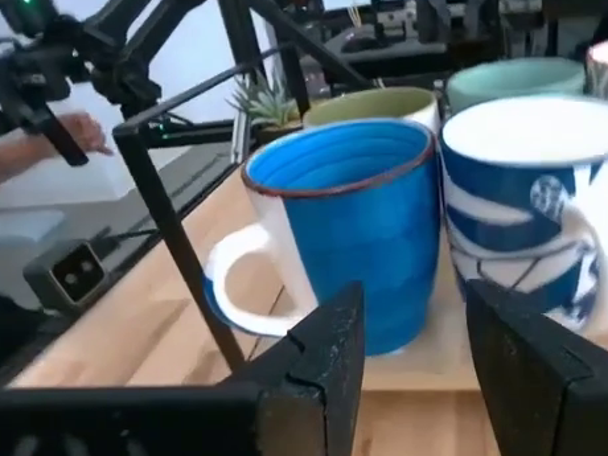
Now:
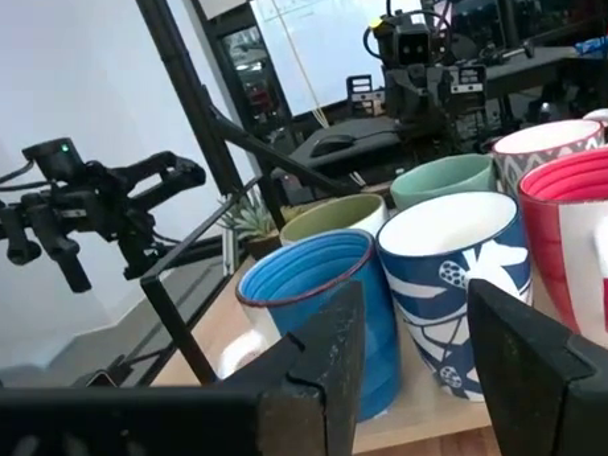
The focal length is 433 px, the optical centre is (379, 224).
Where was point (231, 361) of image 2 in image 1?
[225, 260]
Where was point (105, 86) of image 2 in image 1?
out of view
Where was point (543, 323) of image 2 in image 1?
on the gripper
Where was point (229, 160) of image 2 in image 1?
[250, 28]
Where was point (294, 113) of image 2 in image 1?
[326, 8]
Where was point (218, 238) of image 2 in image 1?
[229, 122]
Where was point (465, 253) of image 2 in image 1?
[577, 170]
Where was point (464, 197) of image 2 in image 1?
[567, 100]
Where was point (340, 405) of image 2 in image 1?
on the gripper
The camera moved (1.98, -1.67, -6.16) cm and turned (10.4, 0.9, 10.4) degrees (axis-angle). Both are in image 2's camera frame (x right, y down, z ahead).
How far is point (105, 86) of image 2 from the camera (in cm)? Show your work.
Same point in image 1: out of view, so can't triangulate
Depth ≈ 238.1 cm
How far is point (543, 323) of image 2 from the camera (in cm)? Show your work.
Same point in image 1: it moves with the camera, so can't triangulate
Depth ≈ 8.1 cm
